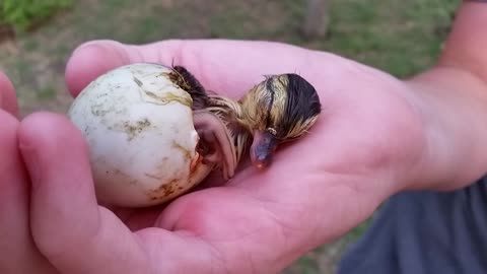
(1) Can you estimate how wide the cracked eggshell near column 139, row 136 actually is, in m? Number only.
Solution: 0.044
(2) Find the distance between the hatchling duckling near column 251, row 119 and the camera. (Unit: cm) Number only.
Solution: 34.5
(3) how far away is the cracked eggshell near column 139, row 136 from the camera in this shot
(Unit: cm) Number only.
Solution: 30.2
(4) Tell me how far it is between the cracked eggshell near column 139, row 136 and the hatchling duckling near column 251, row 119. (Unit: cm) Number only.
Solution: 5.5
